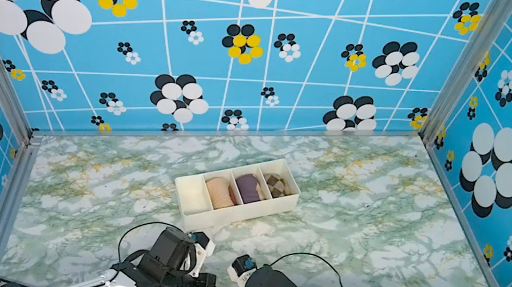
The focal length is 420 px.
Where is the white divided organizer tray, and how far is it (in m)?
(210, 197), 1.004 m
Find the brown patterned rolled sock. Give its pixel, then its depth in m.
(277, 188), 1.039 m
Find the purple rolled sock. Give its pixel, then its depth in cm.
(247, 184), 104.8 cm
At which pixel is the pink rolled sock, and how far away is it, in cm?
(222, 195), 101.7 cm
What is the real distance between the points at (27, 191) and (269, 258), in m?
0.64
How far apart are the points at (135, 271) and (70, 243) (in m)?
0.39
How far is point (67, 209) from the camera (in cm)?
106.2
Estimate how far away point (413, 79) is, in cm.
112.3
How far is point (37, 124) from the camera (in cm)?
125.2
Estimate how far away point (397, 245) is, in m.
1.00
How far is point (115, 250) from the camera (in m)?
0.99
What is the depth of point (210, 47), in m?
1.06
